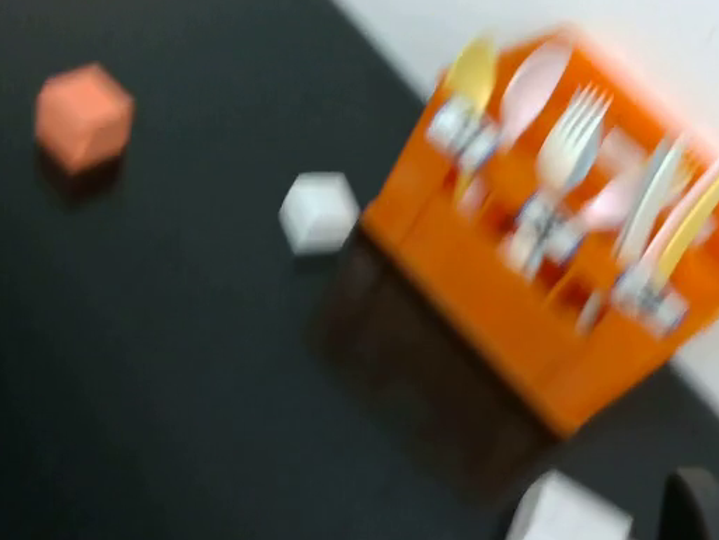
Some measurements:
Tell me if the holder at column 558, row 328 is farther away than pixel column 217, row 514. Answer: Yes
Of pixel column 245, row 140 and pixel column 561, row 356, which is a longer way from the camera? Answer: pixel column 245, row 140
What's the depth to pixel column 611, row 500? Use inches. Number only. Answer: 20.0
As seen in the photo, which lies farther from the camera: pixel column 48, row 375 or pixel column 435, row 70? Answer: pixel column 435, row 70
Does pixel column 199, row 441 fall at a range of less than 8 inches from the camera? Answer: No
